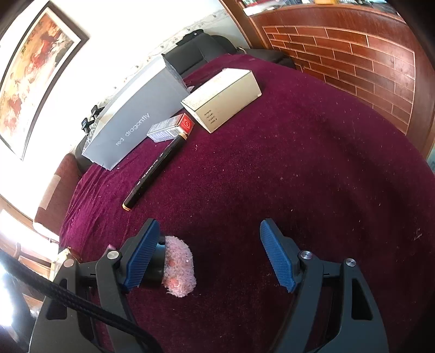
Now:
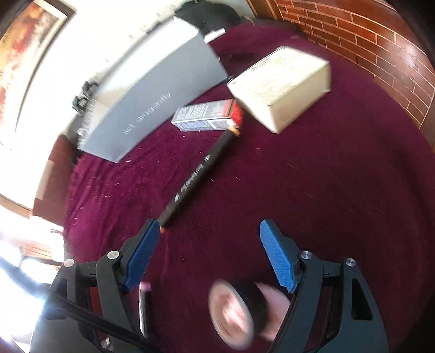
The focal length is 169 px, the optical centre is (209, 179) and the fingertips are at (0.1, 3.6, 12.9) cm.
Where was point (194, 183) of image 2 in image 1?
[150, 174]
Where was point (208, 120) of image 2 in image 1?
[167, 130]
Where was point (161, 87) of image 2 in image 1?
[141, 109]
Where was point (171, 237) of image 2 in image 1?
[132, 215]
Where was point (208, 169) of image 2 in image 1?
[161, 163]
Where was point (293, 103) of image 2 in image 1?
[216, 107]
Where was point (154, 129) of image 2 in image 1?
[138, 143]
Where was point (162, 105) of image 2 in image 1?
[143, 123]
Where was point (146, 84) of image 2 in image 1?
[130, 107]
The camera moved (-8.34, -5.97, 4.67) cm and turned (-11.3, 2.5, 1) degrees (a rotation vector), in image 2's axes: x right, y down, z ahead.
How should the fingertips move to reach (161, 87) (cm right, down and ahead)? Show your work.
Match in image 1: (141, 109)
Lens distortion: too large to triangulate
Depth by eye: about 21.6 cm
Right of the camera: about -7.1 cm
Down from the camera: about -13.5 cm
Offset = (right, down, depth) - fingertips = (-7.1, -13.5, 21.6) - (0.1, 3.6, 12.9) = (-7.2, -17.1, 8.7) cm
Between the fingers? no
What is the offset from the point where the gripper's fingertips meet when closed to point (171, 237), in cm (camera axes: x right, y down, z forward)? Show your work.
Match in image 1: (132, 215)
Lens distortion: small
With the camera's turn undone = (132, 215) rotated by (11.3, -2.5, -1) degrees = (125, 183)
Disparity in y = 183 - 237 = -54 px
Pixels from centre = 183 - 179 = 4 px
Depth = (focal length * move down - pixels from centre * move ahead) / disparity = (169 * (-5.97) - 4 * 4.67) / (-54) = (-1008.93 - 18.68) / (-54) = -1027.61 / (-54) = 19.0 cm
Right of the camera: about -4.5 cm
Down from the camera: about 7.1 cm
Offset = (right, down, depth) - fingertips = (-4.5, 7.1, 19.0) - (0.1, 3.6, 12.9) = (-4.6, 3.5, 6.1) cm
Between the fingers? no
